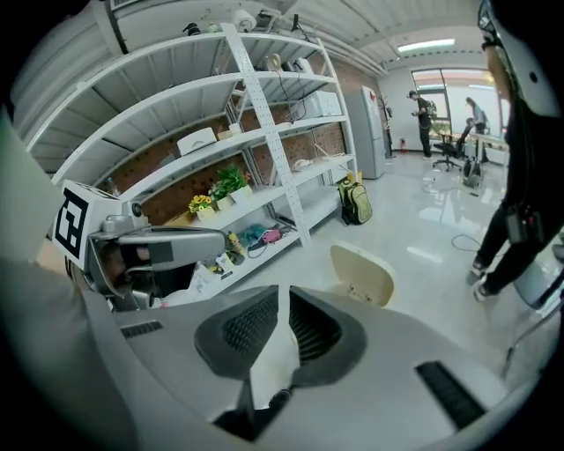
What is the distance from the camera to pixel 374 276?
27.0 centimetres

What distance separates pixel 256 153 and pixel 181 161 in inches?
37.43

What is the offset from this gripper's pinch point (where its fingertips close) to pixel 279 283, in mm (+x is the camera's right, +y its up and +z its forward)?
(-25, -420, 878)

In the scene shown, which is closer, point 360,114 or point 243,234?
point 243,234

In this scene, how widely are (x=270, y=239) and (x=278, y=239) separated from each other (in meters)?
0.072

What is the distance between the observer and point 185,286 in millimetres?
147

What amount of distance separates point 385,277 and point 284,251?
1072 millimetres

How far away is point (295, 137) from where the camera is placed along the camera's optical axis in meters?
1.579

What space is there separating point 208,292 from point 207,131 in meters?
1.062

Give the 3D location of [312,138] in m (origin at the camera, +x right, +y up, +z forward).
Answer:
(0.399, 1.179, 1.660)

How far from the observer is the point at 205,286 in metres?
0.889

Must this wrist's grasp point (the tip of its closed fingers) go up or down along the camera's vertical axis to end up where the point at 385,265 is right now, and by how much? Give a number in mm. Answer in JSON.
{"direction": "down", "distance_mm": 30}

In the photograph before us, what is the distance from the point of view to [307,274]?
38.37 inches

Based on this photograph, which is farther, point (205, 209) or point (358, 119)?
point (358, 119)

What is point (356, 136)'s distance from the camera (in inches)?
69.19

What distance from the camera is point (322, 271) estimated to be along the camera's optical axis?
3.111ft

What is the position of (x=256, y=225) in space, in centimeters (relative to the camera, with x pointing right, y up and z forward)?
(-28.2, -2.3, 132.7)

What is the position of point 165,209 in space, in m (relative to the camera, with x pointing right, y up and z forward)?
(-1.157, 0.133, 1.041)

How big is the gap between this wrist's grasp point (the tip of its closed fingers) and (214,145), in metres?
0.810

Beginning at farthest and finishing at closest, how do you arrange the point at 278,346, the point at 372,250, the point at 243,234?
the point at 243,234, the point at 372,250, the point at 278,346

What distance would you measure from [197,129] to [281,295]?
165.2 centimetres

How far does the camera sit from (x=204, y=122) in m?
1.006

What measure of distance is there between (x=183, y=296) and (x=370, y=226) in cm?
177.6

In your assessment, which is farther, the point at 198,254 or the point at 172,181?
the point at 172,181

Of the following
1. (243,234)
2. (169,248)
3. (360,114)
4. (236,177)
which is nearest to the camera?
(169,248)

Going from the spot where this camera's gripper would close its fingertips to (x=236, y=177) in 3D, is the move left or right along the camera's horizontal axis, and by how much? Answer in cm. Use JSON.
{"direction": "left", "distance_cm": 30.8}

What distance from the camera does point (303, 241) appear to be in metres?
1.208
